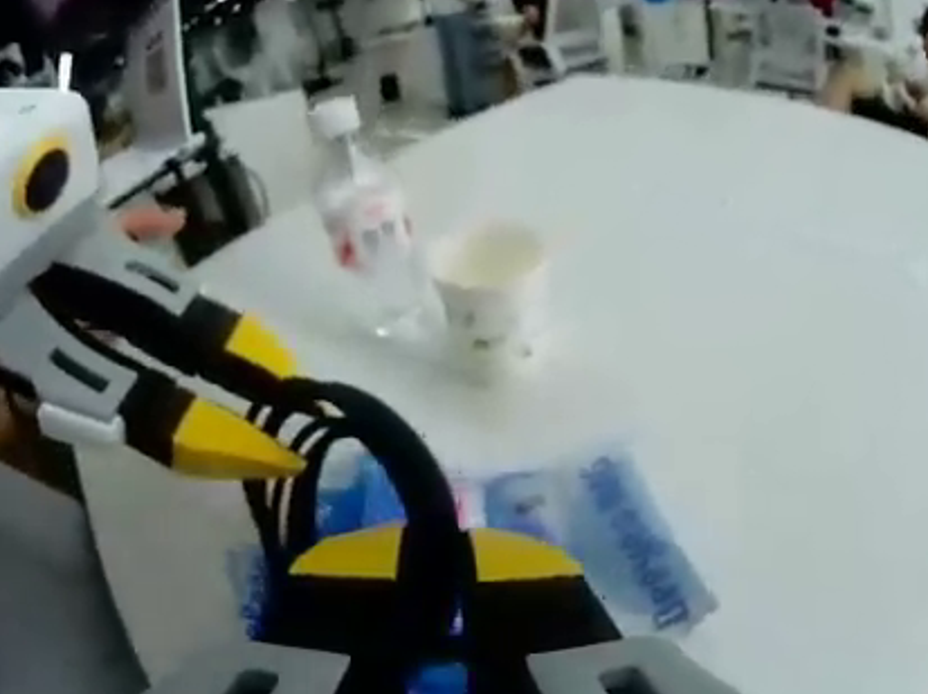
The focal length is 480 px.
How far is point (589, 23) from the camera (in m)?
2.368
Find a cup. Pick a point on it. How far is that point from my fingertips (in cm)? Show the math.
Where the fingertips would meet: at (471, 516), depth ≈ 12.8 cm
Cup: at (490, 268), depth ≈ 28.6 cm
Forward = object depth - fingertip depth = 28.6 - 12.8 = 15.8 cm
Right of the fingertips ≈ 2.5 cm
Down from the fingertips ≈ -8.8 cm
Distance = √(forward² + right² + down²) = √(15.8² + 2.5² + (-8.8)²) = 18.3 cm
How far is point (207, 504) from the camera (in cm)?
27.0
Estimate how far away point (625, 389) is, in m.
0.273
